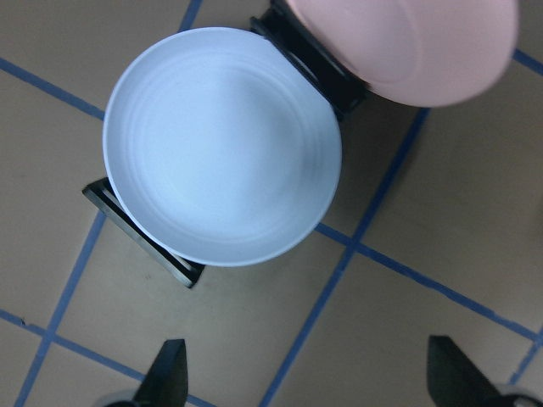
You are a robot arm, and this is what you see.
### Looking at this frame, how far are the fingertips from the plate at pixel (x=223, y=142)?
244 millimeters.

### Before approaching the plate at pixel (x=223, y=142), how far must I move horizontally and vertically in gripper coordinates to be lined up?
Left by 61 millimeters and up by 92 millimeters.

